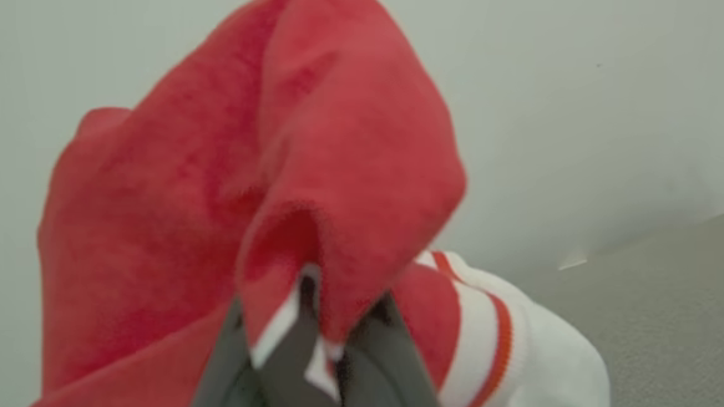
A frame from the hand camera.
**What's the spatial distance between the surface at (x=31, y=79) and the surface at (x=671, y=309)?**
28.0 in

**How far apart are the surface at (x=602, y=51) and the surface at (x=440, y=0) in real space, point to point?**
15.2 in

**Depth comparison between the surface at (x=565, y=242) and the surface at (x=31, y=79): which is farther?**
The surface at (x=565, y=242)

